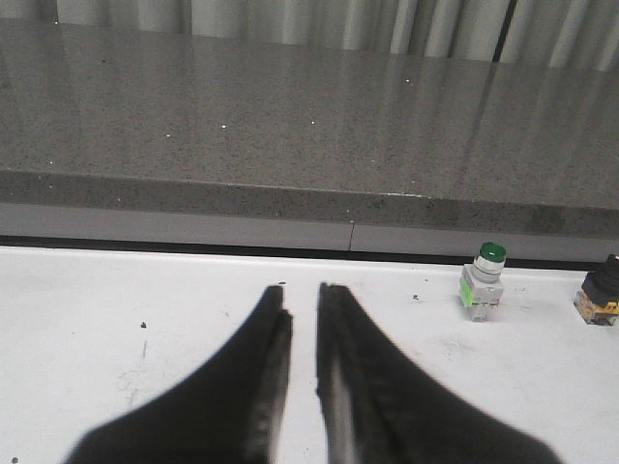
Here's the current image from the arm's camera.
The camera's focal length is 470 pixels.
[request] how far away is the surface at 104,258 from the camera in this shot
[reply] 521 mm.
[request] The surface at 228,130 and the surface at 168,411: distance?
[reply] 575 mm.
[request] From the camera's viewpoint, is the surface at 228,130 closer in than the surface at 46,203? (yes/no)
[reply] No.
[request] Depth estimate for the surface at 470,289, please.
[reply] 475 mm.
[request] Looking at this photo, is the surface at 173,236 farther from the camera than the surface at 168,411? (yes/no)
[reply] Yes.
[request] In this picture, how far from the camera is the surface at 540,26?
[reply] 1069 mm.
